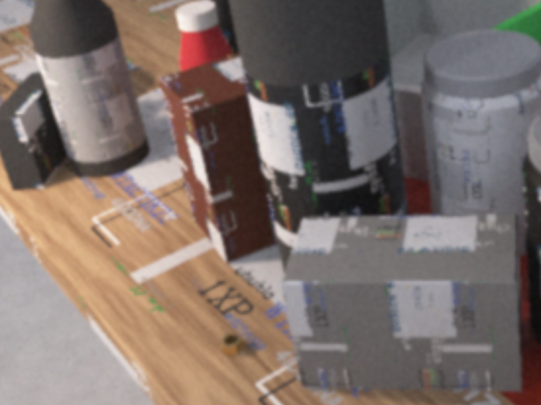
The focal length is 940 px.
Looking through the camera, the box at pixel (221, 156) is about 62 cm away.
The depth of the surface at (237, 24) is 53 cm.
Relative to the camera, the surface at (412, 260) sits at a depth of 50 cm.
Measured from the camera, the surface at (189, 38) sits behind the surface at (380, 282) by 23 cm.
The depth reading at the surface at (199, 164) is 63 cm.
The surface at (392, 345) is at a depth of 51 cm.
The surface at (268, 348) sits 58 cm from the camera.
